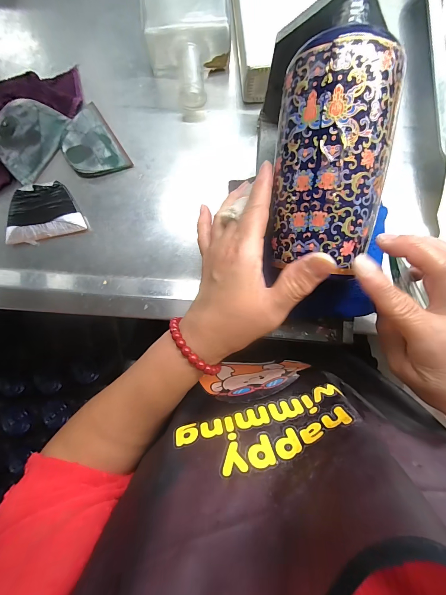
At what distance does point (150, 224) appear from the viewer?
31.8cm

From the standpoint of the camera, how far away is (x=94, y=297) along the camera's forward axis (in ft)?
1.01

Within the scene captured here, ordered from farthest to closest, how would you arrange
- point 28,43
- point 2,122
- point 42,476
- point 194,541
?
point 28,43 > point 2,122 > point 42,476 > point 194,541

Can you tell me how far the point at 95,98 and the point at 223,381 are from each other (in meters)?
0.35

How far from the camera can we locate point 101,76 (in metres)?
0.33

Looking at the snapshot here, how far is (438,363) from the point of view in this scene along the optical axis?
0.19 metres

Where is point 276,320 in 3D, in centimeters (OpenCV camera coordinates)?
(3.7, 1.6, 19.6)

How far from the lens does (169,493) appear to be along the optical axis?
0.18 metres

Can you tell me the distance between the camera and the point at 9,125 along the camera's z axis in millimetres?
294

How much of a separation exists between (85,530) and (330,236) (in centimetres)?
26.2

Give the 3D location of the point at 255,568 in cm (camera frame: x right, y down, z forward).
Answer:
(1.6, 13.1, 13.6)

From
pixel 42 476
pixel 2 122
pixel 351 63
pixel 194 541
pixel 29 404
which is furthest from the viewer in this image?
pixel 29 404

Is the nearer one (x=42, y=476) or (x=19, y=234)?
(x=42, y=476)

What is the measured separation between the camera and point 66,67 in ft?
1.07

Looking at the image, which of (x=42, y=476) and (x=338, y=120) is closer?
(x=338, y=120)

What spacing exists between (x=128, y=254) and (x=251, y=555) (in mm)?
276

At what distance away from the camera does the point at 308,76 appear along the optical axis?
0.19 meters

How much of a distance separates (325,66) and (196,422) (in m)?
0.27

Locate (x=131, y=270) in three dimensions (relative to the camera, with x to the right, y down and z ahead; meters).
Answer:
(-0.102, -0.030, 0.315)

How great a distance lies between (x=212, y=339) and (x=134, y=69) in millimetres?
336

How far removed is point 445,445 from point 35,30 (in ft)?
1.91

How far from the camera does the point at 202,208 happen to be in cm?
27.6

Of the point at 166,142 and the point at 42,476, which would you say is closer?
the point at 42,476
